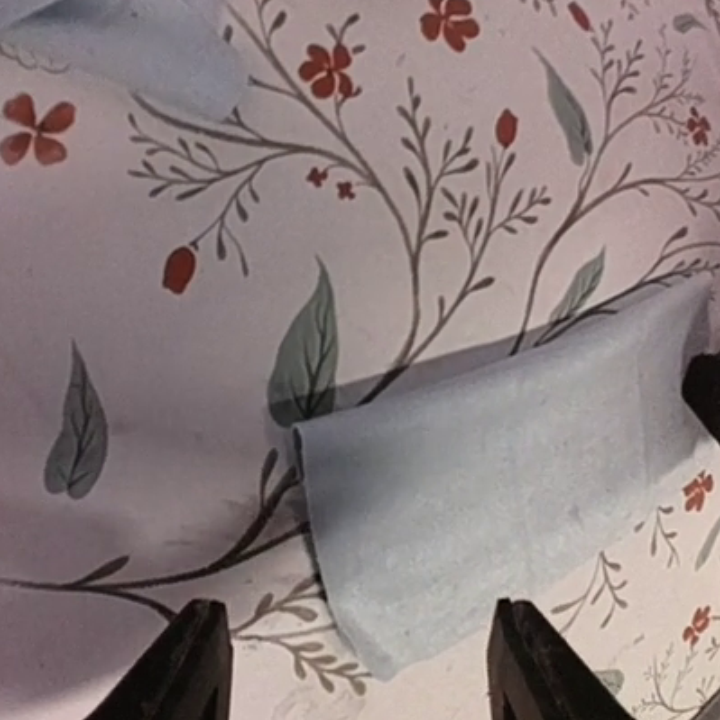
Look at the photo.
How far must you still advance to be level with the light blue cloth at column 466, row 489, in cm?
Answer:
Roughly 4.4 cm.
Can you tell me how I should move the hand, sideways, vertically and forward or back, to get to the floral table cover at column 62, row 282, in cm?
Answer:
Left: 5.1 cm / up: 5.1 cm / forward: 2.7 cm.
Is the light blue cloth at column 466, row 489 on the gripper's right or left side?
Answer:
Right.
